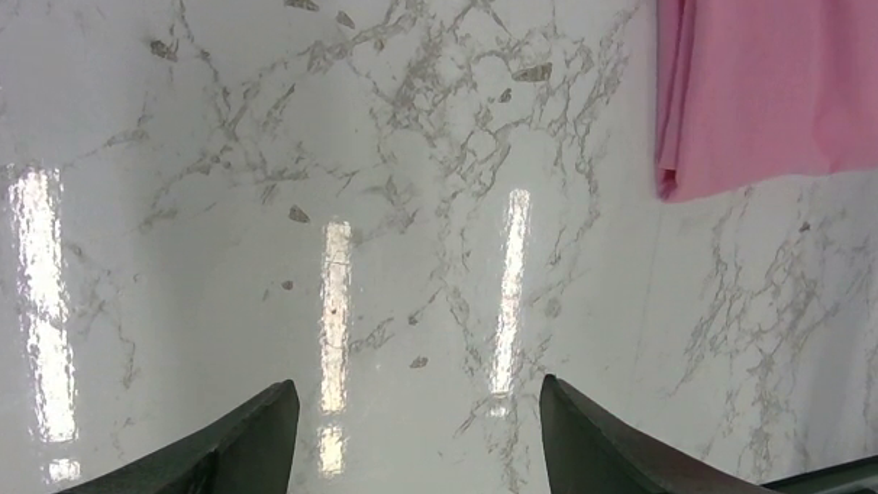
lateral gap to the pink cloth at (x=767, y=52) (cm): 22 to the right
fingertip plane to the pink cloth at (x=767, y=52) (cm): 27
